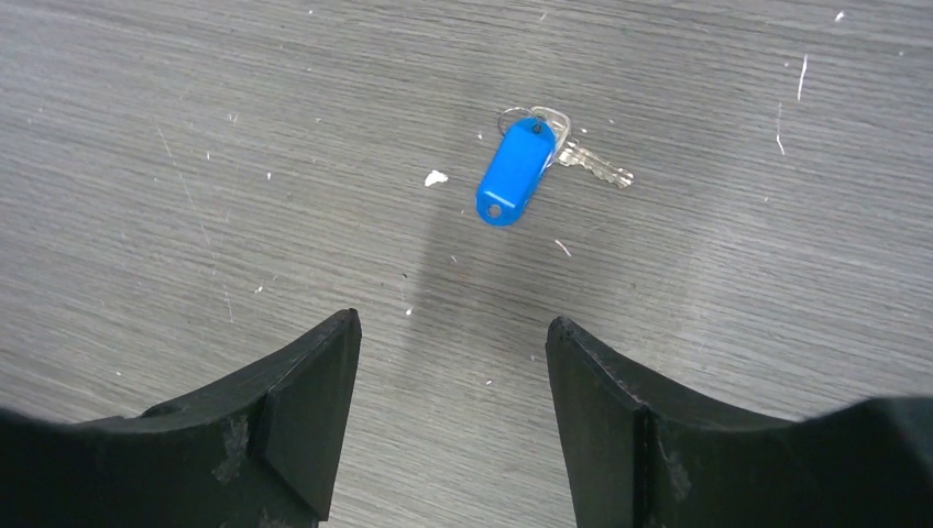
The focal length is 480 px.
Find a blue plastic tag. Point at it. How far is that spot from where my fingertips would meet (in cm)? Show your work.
Where the fingertips would meet: pixel (450, 327), depth ≈ 14.9 cm
Blue plastic tag: pixel (523, 156), depth ≈ 20.4 cm
Forward = object depth − fingertip depth = 20.4 − 14.9 = 5.5 cm
Right of the fingertips ≈ 3.0 cm
Down from the fingertips ≈ -6.6 cm
Total distance = √(forward² + right² + down²) = √(5.5² + 3.0² + (-6.6)²) = 9.1 cm
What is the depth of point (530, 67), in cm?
20.5
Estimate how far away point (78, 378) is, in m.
0.262
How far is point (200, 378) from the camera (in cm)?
24.8
